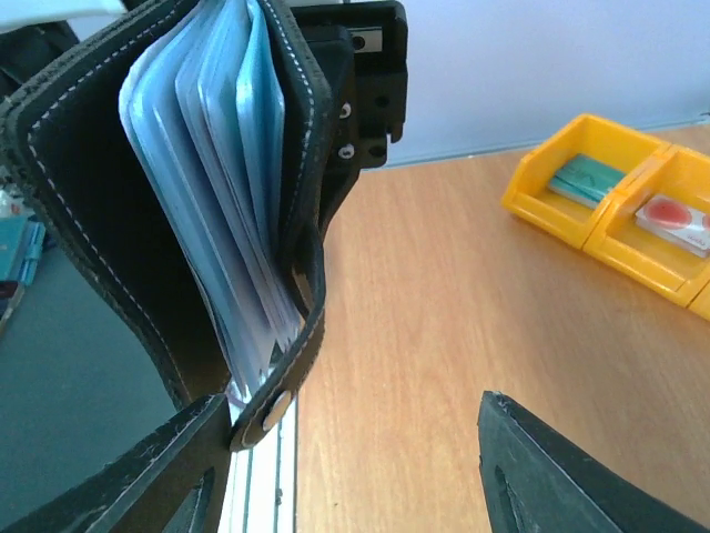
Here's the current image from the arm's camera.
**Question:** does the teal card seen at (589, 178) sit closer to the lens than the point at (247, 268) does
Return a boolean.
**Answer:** false

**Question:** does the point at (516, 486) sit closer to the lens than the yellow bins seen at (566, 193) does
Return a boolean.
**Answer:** true

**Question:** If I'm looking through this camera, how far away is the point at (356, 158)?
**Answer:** roughly 19.3 cm

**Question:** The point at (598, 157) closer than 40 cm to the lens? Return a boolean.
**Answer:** false

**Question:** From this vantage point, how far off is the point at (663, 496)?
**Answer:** roughly 37.5 cm

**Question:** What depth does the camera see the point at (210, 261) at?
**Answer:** roughly 9.6 cm

